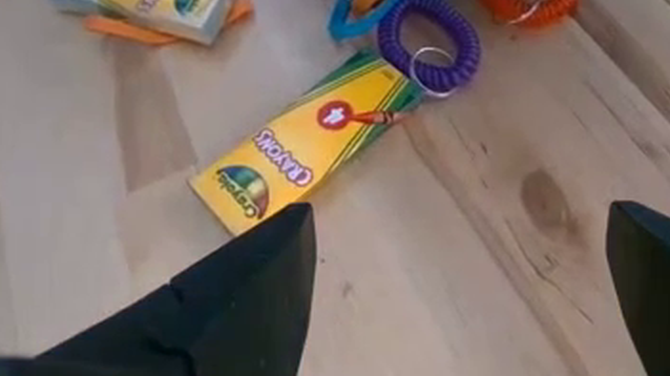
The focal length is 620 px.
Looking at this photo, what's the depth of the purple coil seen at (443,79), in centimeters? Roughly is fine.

roughly 27 cm

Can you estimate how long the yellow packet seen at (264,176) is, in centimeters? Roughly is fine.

roughly 9 cm

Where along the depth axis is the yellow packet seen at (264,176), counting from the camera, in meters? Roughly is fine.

roughly 0.24 m

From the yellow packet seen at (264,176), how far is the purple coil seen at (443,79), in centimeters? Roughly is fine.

roughly 9 cm

